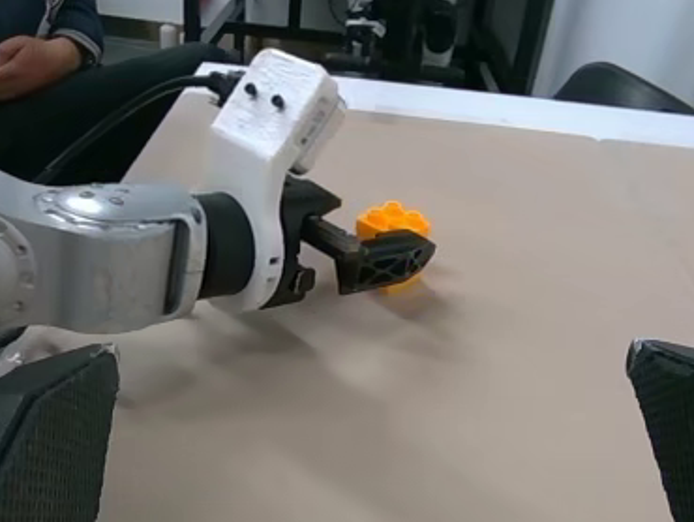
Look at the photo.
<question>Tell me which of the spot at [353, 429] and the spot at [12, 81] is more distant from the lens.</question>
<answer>spot at [12, 81]</answer>
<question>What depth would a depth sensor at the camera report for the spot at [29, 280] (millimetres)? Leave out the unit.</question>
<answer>259</answer>
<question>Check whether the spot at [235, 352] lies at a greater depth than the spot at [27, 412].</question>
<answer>Yes</answer>
